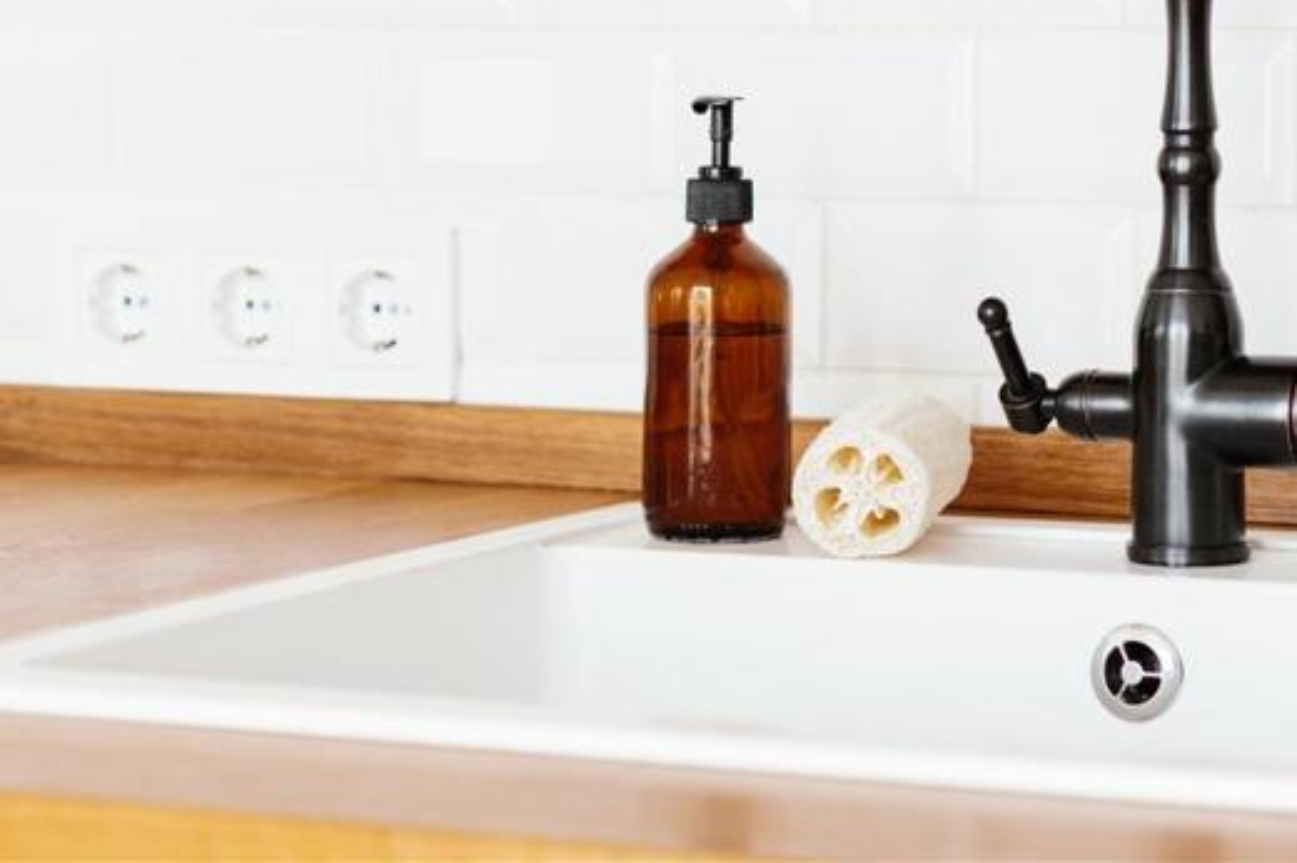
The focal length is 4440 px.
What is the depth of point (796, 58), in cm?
237.8
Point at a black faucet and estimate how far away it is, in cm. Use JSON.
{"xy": [1183, 288], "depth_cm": 211.4}
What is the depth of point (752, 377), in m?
2.17
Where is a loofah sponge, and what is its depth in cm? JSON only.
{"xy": [881, 475], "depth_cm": 213.5}
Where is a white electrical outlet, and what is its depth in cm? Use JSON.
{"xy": [260, 303], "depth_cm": 246.1}
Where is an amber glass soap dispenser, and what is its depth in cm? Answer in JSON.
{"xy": [717, 362], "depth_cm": 216.9}
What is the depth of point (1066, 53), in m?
2.33
